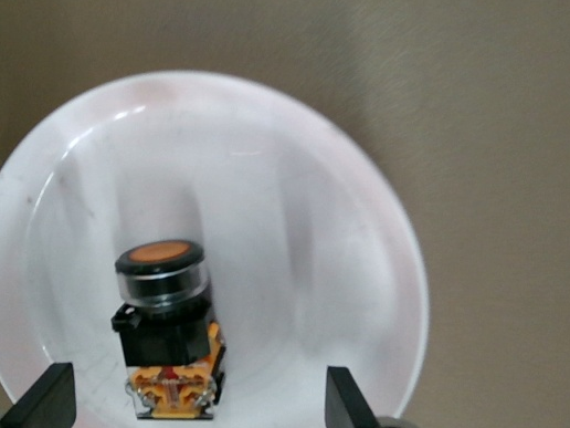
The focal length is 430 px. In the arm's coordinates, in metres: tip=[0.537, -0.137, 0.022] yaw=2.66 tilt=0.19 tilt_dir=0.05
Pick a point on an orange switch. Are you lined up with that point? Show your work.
Orange switch: pixel (161, 331)
Spot straight below the gripper: (205, 374)
Offset right in the image ≈ -0.016 m
Offset up in the image ≈ 0.019 m
Image right, in the arm's axes = (cos(yaw), sin(yaw)) = (cos(2.66), sin(2.66)) = (-0.886, 0.463)
Image up, in the arm's axes = (-sin(yaw), cos(yaw)) = (-0.463, -0.886)
Move = offset right × image right + offset up × image up = -0.016 × (-0.886, 0.463) + 0.019 × (-0.463, -0.886) = (0.005, -0.024) m
Goal = tip + move = (0.537, -0.137) + (0.005, -0.024) = (0.542, -0.161) m
Length of the move = √(0.005² + (-0.024)²) = 0.025 m
Lined up (within 0.02 m)? 0.025 ≥ 0.02, so no
